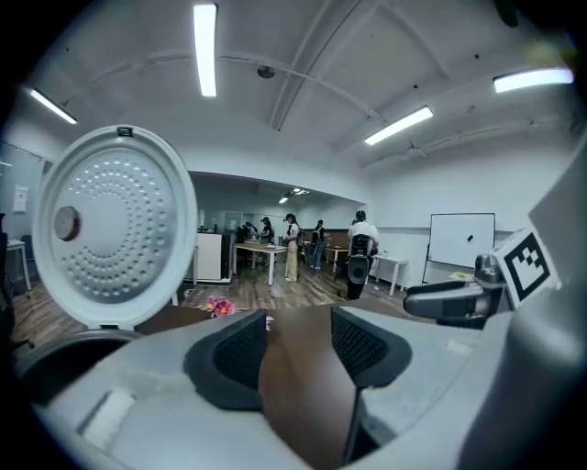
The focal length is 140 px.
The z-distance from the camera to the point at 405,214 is 2.63 metres.
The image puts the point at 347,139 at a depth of 2.64 metres.
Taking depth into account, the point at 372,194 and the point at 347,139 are 1.63 metres apart.
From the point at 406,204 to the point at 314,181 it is 2.18 metres.
